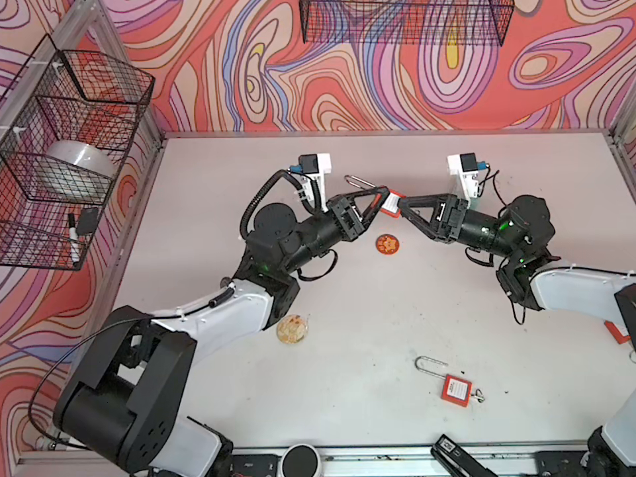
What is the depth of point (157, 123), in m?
1.229
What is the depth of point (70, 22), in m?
0.894
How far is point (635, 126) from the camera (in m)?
1.235
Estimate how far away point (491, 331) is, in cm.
90.3
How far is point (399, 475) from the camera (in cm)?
76.0
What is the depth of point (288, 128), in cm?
126.4
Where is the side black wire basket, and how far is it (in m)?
(27, 192), 0.750 m
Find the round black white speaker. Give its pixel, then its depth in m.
(300, 464), 0.714 m
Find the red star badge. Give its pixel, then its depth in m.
(388, 244), 1.023 m
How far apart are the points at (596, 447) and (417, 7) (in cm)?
85.3
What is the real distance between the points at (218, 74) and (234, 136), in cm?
18.4
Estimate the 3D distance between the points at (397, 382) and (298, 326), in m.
0.205
